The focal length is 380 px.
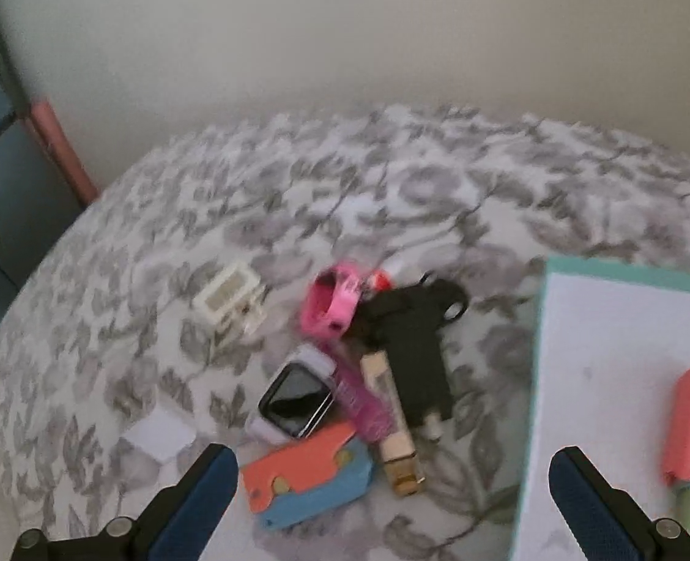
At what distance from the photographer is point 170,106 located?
77.9cm

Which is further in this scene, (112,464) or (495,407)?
(112,464)

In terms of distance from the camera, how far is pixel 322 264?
0.304 m

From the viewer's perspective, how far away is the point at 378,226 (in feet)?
1.044

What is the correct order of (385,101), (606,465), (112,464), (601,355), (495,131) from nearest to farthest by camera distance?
(606,465)
(601,355)
(112,464)
(495,131)
(385,101)

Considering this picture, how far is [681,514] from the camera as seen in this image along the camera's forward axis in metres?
0.100

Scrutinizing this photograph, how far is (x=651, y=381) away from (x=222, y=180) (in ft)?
1.680

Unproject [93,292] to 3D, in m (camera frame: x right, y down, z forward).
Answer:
(-0.329, 0.002, 0.414)

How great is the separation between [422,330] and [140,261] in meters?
0.364

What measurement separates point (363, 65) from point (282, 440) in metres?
0.529

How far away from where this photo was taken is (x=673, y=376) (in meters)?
0.155

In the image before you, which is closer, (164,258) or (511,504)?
(511,504)

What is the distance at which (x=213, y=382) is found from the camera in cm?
25.6

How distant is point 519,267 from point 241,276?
207 millimetres

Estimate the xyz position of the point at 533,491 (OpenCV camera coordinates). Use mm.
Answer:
(92, 103, 147)

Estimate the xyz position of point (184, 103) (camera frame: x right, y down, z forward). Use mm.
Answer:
(-375, -418, 747)

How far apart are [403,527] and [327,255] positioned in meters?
0.214

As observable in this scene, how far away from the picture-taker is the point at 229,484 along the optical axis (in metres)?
0.095

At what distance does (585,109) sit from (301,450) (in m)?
0.499

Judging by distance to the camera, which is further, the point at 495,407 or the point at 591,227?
the point at 591,227

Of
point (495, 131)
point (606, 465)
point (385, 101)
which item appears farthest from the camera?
point (385, 101)

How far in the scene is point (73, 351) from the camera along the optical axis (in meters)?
0.347

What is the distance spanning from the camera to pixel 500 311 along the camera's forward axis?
22.7 centimetres
